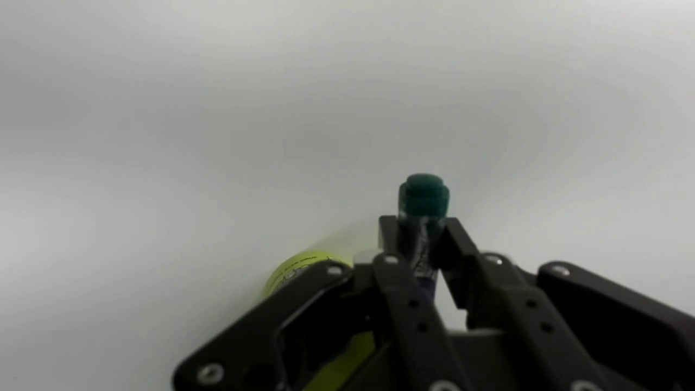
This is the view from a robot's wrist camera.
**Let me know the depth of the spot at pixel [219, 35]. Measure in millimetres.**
281 mm

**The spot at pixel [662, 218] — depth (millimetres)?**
441 mm

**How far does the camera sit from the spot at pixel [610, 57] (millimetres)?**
382 mm

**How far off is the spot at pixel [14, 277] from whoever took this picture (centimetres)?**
26.9 cm

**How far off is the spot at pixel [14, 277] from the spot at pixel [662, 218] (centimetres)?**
59.8 cm

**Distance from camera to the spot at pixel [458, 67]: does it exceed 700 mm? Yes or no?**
no

